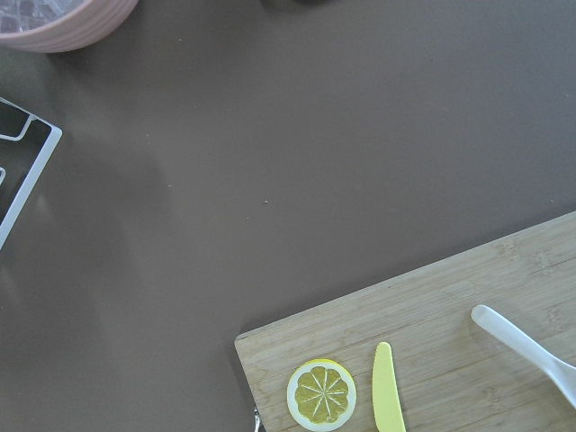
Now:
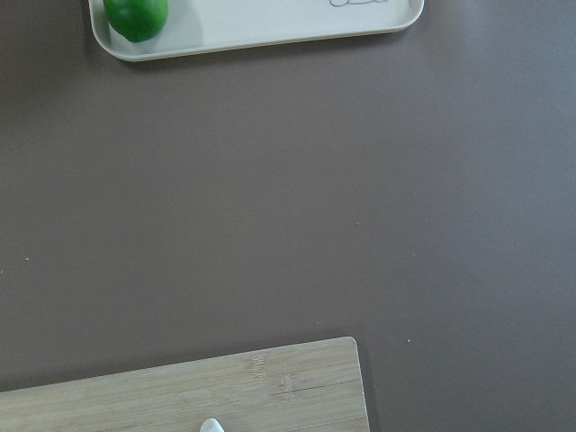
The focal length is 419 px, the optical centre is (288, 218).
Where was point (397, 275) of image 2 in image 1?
out of view
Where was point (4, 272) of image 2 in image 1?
[249, 217]
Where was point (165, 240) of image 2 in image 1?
[383, 156]
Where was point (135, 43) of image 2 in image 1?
out of view
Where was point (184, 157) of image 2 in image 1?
[380, 74]
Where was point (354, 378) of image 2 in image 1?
out of view
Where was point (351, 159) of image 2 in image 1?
[545, 32]
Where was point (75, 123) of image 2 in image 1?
[272, 70]
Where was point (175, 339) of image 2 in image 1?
[417, 244]
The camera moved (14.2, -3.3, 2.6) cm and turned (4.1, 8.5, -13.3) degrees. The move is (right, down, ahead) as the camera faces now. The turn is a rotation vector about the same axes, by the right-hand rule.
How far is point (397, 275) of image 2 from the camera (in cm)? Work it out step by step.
Same point in image 1: out of view, so can't triangulate
Estimated depth ≈ 37.6 cm
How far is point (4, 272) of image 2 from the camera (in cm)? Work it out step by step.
Same point in image 1: (249, 217)
Lens distortion: small
With the camera's turn undone = (249, 217) rotated by (-4.1, -8.5, 13.3) degrees = (183, 231)
Shift in x = 183 - 4 = 179 px
Pixels from centre = 183 - 288 = -105 px
Depth = (focal length × move right - pixels from centre × move ahead) / shift = (419 × 14.2 - (-105) × 2.6) / 179 = (5949.8 - (-273)) / 179 = 6222.8 / 179 = 34.8 cm
